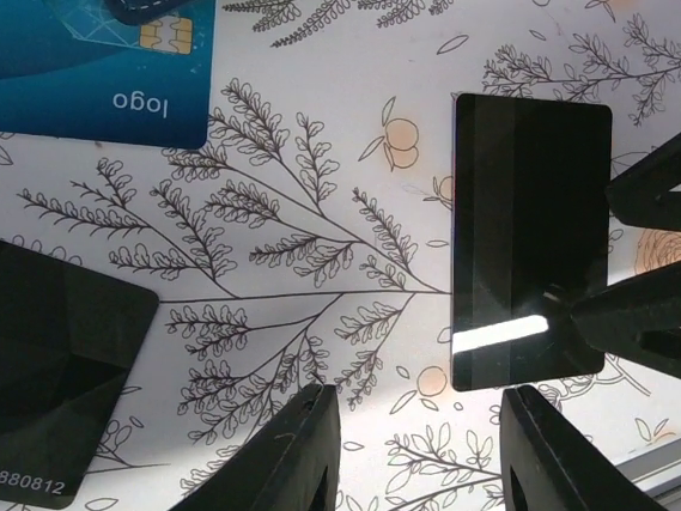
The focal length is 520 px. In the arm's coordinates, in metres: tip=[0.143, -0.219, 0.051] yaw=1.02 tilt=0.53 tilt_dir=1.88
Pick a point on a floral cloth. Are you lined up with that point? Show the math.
Floral cloth: pixel (278, 227)
Where the gripper would land: (359, 347)
Gap right in the picture: about -0.020 m
Gap up in the picture: about 0.033 m
Picture right, in the arm's axes = (cos(yaw), sin(yaw)) = (cos(1.02), sin(1.02)) = (0.523, 0.852)
Picture up, in the arm's axes = (-sin(yaw), cos(yaw)) = (-0.852, 0.523)
Move = gap right * picture right + gap up * picture up = -0.020 * (0.523, 0.852) + 0.033 * (-0.852, 0.523) = (-0.039, 0.000) m
Target = tip + move = (0.143, -0.219) + (-0.039, 0.000) = (0.104, -0.219) m
Length of the move = sqrt((-0.039)^2 + 0.000^2) = 0.039 m
Lined up (within 0.02 m)? 0.039 >= 0.02, so no
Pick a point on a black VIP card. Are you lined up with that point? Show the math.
Black VIP card: pixel (24, 326)
Where the gripper would land: (359, 347)
Gap right in the picture: about -0.076 m
Gap up in the picture: about 0.013 m
Picture right, in the arm's axes = (cos(yaw), sin(yaw)) = (cos(1.02), sin(1.02)) = (0.523, 0.852)
Picture up, in the arm's axes = (-sin(yaw), cos(yaw)) = (-0.852, 0.523)
Move = gap right * picture right + gap up * picture up = -0.076 * (0.523, 0.852) + 0.013 * (-0.852, 0.523) = (-0.051, -0.058) m
Target = tip + move = (0.143, -0.219) + (-0.051, -0.058) = (0.092, -0.277) m
Length of the move = sqrt((-0.051)^2 + (-0.058)^2) = 0.077 m
Lined up (within 0.02 m)? 0.077 >= 0.02, so no
